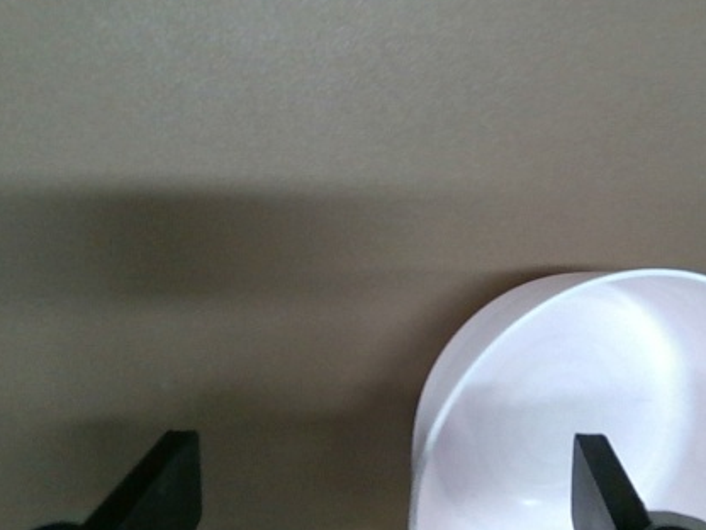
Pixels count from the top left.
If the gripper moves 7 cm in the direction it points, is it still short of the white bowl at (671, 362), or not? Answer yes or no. no
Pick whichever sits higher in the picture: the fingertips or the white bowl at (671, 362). the white bowl at (671, 362)
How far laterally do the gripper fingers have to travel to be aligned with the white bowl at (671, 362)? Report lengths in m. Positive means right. 0.09
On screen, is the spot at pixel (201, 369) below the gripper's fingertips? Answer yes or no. no
